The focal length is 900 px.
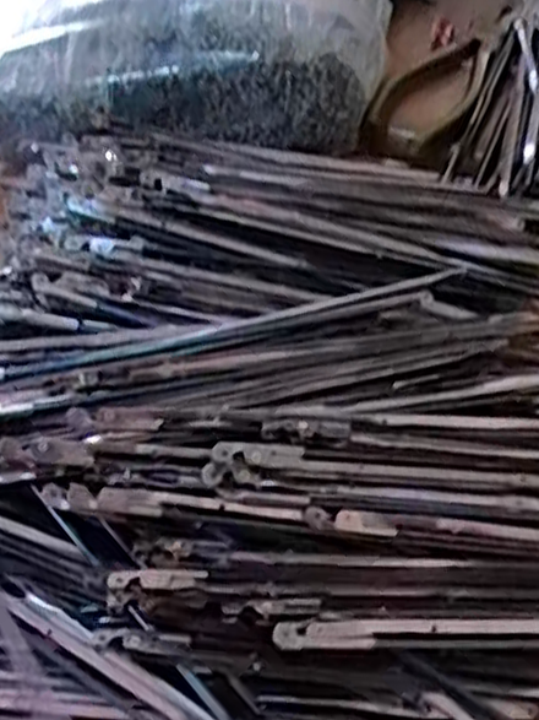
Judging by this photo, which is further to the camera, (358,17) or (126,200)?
(358,17)

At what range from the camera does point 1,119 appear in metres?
0.446

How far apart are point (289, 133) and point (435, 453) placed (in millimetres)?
217

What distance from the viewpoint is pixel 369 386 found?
30.2cm

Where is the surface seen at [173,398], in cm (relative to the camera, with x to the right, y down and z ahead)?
(-3.2, 1.2, 29.7)

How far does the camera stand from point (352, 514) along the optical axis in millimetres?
273

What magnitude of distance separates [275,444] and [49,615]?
0.277ft

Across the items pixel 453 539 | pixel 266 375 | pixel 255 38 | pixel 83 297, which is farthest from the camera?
pixel 255 38

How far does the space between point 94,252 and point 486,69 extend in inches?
10.39

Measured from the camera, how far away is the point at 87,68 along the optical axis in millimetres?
432

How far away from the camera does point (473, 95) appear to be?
1.535ft

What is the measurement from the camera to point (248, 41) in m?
0.417

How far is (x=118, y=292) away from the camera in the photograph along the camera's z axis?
0.334 m

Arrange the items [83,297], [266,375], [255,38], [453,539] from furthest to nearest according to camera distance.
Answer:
[255,38] → [83,297] → [266,375] → [453,539]

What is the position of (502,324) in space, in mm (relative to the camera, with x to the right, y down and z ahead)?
(84, -13, 323)

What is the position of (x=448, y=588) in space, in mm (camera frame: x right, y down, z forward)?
(53, 68, 269)

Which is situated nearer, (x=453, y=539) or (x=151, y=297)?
(x=453, y=539)

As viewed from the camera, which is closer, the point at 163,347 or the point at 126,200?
the point at 163,347

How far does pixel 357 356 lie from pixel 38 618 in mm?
132

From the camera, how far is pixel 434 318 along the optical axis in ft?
1.043

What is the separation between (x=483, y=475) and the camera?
289 millimetres

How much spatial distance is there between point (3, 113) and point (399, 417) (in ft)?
0.871

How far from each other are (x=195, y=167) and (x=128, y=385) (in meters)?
0.120
